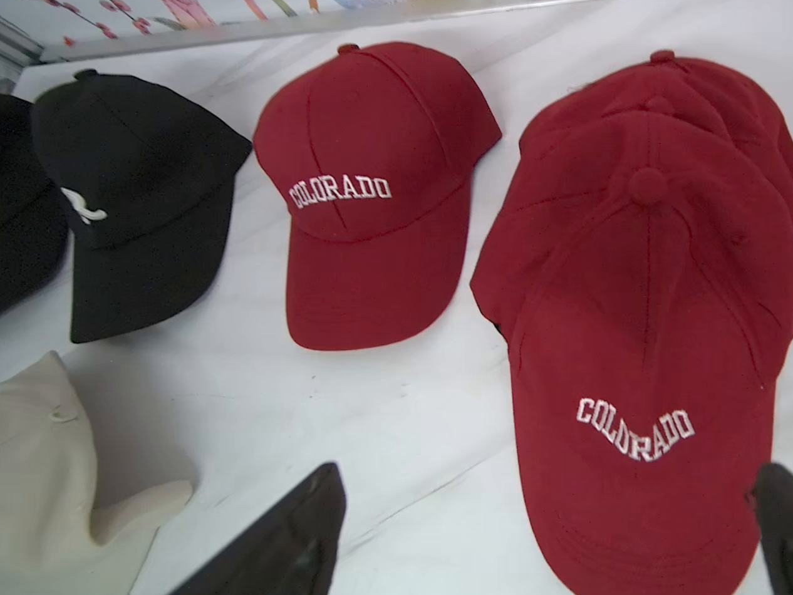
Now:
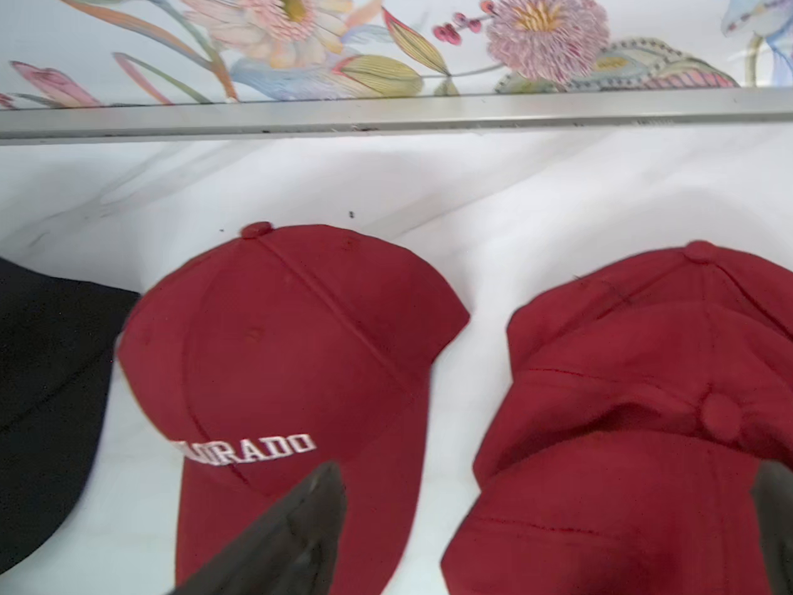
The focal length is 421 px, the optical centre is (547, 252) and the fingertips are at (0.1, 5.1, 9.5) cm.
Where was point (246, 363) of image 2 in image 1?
[349, 113]
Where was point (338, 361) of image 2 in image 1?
[410, 125]
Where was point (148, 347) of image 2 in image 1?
[281, 113]
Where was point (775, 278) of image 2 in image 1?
[720, 71]
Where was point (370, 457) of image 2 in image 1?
[427, 225]
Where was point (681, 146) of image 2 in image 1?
[670, 3]
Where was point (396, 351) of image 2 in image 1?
[449, 137]
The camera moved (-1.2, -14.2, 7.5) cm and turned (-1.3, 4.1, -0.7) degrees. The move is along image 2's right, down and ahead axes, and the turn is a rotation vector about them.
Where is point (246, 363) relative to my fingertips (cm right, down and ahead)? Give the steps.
Same point in image 1: (349, 113)
Lens distortion: small, but non-square pixels can throw off triangulation
Depth: about 19.2 cm
Right of the camera: about -13.7 cm
Down from the camera: about 4.8 cm
From the fingertips = (right, down, depth) - fingertips = (-13.7, 4.8, 19.2) - (0.1, 5.1, 9.5) = (-13.8, -0.3, 9.7) cm
Between the fingers? no
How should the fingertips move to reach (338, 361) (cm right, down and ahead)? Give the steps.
Same point in image 1: (410, 125)
Lens distortion: small, but non-square pixels can throw off triangulation
Depth: about 20.7 cm
Right of the camera: about -10.3 cm
Down from the camera: about 5.0 cm
From the fingertips = (right, down, depth) - fingertips = (-10.3, 5.0, 20.7) - (0.1, 5.1, 9.5) = (-10.4, -0.1, 11.2) cm
Between the fingers? no
